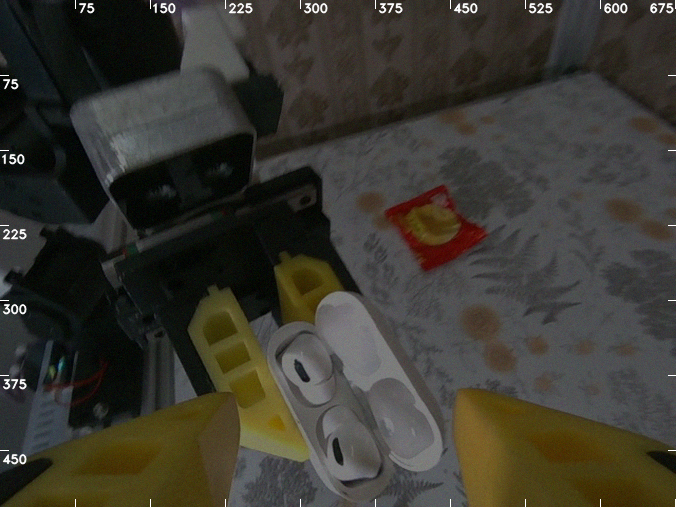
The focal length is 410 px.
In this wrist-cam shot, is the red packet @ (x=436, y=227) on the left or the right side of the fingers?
right

